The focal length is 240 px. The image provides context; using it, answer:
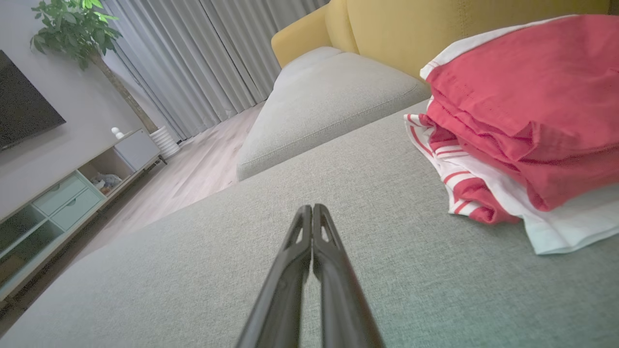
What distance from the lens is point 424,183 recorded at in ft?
0.722

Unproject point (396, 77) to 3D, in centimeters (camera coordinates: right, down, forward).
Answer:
(23.1, -30.9, 63.1)

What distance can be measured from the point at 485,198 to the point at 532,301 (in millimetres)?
67

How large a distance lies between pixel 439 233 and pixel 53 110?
324.9 centimetres

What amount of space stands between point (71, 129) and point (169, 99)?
4.747 feet

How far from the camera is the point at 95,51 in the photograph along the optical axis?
2.570 metres

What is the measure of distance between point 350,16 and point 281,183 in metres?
1.348

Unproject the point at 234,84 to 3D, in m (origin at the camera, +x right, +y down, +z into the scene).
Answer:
(-1.076, -1.566, 3.402)

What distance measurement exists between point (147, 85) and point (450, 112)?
4.270m

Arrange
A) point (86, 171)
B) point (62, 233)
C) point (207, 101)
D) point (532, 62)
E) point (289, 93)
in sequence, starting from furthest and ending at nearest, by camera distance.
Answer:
1. point (207, 101)
2. point (86, 171)
3. point (62, 233)
4. point (289, 93)
5. point (532, 62)

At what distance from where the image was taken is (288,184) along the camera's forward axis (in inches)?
12.77

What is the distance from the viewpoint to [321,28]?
235.0 centimetres

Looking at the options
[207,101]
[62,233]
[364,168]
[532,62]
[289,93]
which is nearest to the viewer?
[532,62]

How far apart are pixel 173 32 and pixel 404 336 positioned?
407.6 centimetres

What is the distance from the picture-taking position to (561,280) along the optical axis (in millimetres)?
126

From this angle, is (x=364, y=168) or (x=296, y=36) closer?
(x=364, y=168)

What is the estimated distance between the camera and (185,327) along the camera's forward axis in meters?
0.207

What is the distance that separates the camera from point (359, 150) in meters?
0.324

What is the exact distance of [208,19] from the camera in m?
2.980

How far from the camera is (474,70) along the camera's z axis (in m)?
0.203

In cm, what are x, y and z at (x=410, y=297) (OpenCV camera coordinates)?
(6.4, 6.7, 15.2)

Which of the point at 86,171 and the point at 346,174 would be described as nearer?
the point at 346,174

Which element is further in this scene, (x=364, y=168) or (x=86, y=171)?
(x=86, y=171)
